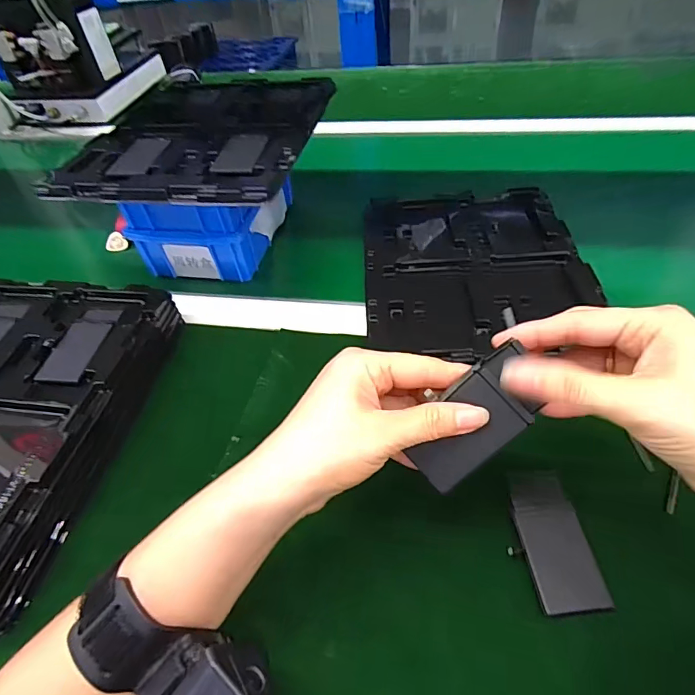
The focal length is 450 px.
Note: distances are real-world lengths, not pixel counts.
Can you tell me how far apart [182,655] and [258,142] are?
1.289 ft

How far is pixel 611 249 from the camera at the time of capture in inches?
29.29

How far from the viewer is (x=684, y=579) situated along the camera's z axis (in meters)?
0.27

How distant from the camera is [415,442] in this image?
9.12 inches

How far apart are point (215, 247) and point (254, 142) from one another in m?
0.11

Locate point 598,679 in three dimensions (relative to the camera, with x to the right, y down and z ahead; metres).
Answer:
(0.136, 0.180, 0.244)

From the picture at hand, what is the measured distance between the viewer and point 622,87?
0.80m

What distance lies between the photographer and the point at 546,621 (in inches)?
10.29

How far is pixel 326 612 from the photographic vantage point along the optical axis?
27.1 cm

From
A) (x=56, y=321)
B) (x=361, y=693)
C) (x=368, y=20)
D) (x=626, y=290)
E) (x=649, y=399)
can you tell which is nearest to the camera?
(x=649, y=399)

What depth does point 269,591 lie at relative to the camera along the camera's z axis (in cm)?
27.7

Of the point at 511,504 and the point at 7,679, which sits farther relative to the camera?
the point at 511,504

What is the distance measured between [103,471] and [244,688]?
0.22 meters

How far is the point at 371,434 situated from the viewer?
222 mm

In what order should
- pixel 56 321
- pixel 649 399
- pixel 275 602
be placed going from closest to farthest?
1. pixel 649 399
2. pixel 275 602
3. pixel 56 321

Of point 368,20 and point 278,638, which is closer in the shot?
point 278,638

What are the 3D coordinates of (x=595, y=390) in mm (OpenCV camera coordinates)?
(111, 19, 202)

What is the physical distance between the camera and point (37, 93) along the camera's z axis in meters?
0.85

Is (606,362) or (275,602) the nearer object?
(606,362)

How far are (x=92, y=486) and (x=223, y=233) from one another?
0.838ft

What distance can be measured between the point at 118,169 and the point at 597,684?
0.51 meters

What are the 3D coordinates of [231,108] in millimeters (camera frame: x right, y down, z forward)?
(-122, -252, 475)
